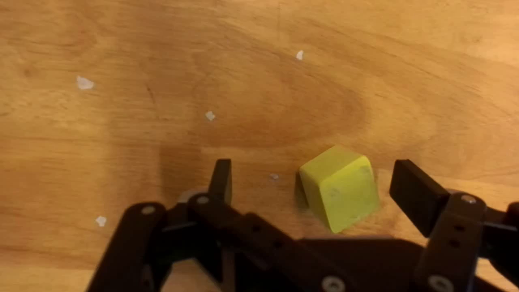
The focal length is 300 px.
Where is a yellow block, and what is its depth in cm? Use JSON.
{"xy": [340, 190], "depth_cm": 15.7}
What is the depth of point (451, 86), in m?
0.190
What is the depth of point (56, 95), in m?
0.153
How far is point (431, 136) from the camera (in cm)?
19.4
